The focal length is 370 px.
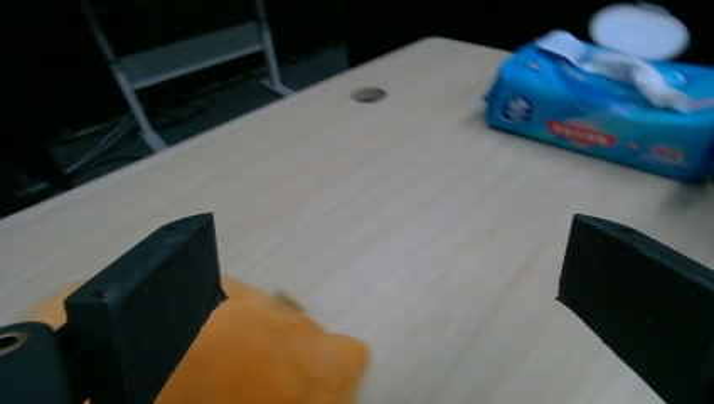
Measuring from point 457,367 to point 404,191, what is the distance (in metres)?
0.166

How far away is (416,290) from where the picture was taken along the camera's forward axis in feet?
0.840

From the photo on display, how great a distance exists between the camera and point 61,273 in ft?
0.960

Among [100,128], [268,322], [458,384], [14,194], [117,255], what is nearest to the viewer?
[458,384]

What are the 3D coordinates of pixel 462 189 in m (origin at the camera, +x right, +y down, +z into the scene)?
(0.096, -0.012, 0.335)

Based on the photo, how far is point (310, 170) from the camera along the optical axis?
37.5 centimetres

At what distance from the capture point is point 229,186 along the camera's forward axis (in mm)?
365

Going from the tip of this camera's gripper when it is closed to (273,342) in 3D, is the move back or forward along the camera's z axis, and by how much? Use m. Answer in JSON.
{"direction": "forward", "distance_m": 0.103}

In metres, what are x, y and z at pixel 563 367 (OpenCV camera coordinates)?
(0.119, 0.095, 0.208)

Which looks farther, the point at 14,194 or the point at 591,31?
the point at 14,194

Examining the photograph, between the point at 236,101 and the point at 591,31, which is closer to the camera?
the point at 591,31

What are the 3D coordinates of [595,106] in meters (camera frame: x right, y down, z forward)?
(0.214, -0.086, 0.326)

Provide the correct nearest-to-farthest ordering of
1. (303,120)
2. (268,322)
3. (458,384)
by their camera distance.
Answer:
(458,384) → (268,322) → (303,120)

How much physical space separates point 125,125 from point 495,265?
7.119ft

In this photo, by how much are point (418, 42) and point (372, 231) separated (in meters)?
0.464

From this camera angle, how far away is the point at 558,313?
234mm

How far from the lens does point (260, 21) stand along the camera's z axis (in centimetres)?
195.5

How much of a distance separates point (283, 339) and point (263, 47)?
210.8 centimetres

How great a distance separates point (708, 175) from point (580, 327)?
0.693ft

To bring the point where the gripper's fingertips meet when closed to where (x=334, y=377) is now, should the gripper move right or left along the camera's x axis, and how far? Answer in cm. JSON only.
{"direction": "left", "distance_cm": 2.3}

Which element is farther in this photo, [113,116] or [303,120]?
[113,116]

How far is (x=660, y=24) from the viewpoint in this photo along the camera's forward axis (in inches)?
15.19

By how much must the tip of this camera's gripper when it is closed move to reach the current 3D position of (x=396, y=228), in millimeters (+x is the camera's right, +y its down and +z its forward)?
(23, 14, 190)

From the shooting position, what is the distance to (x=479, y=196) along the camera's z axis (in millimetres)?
325

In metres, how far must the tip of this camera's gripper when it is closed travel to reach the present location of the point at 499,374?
0.150

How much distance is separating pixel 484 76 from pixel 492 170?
0.226 m

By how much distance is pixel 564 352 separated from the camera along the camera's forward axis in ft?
0.705
